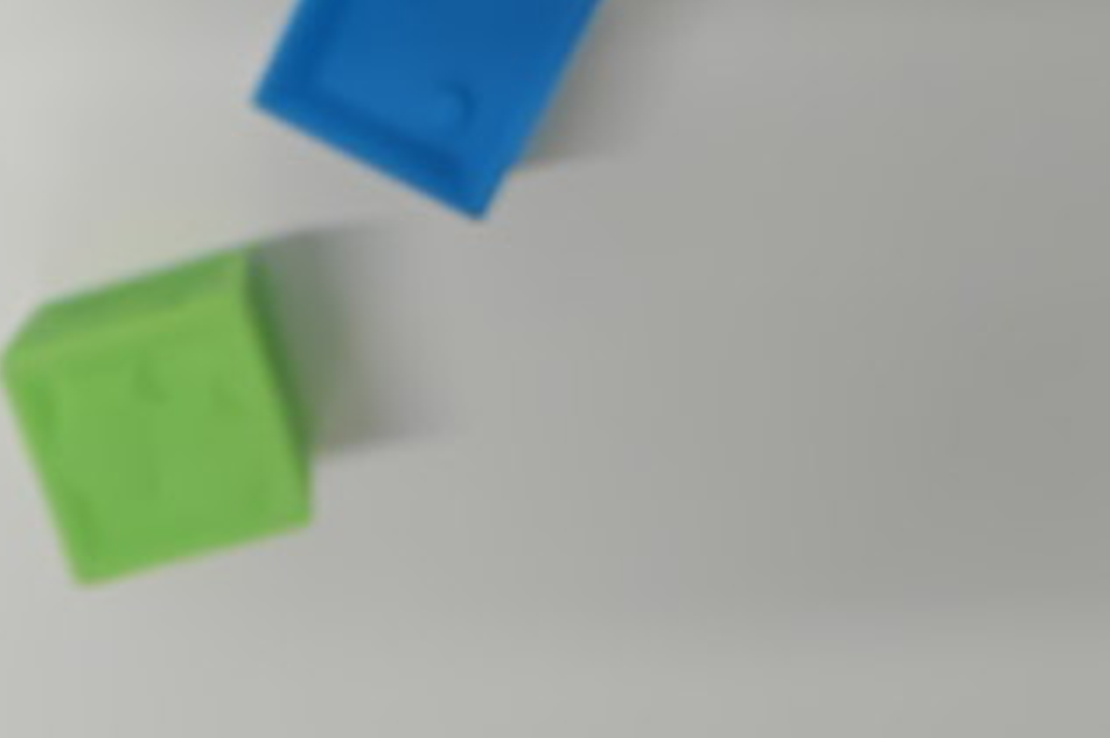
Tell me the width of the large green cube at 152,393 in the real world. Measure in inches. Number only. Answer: 2.2
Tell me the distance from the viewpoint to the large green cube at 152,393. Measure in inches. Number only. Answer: 14.8
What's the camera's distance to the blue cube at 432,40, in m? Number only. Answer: 0.356
